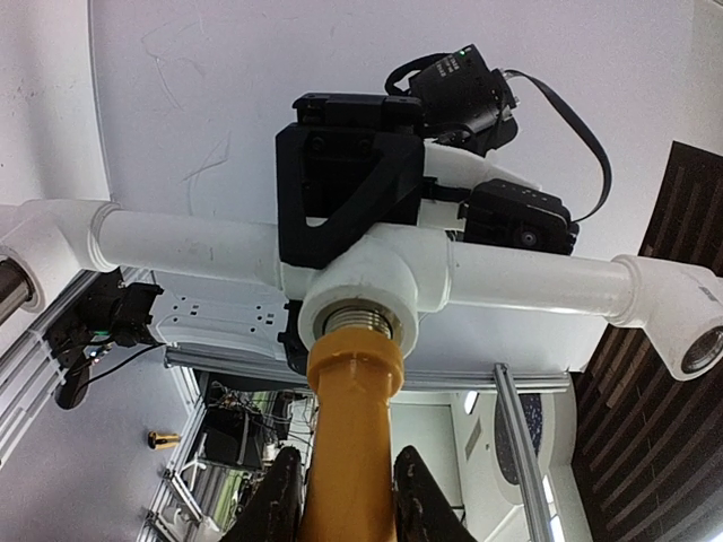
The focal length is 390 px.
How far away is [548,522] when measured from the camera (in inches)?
16.89

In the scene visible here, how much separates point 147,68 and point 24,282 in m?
0.519

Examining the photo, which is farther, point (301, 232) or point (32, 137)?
point (32, 137)

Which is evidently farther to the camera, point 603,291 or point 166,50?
point 166,50

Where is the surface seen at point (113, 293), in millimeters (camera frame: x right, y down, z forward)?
(-398, 48, 558)

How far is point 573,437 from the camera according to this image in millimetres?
2173

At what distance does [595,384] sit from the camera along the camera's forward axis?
6.955ft

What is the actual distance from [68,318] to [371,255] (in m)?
0.544

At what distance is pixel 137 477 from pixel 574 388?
272.0 centimetres

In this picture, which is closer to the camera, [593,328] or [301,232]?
[301,232]

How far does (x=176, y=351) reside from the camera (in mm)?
789

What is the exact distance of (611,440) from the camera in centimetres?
179.2

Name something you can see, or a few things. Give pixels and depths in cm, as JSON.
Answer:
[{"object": "brass stem", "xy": [353, 417], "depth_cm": 8.4}, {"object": "tee", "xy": [373, 271], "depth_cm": 12.1}]

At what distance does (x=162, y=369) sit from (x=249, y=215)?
16.86 inches

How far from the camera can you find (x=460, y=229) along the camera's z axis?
0.656 ft

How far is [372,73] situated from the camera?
0.492m

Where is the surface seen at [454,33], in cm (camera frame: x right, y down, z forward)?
(14.1, -31.6, 44.9)

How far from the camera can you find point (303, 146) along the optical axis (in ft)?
0.519
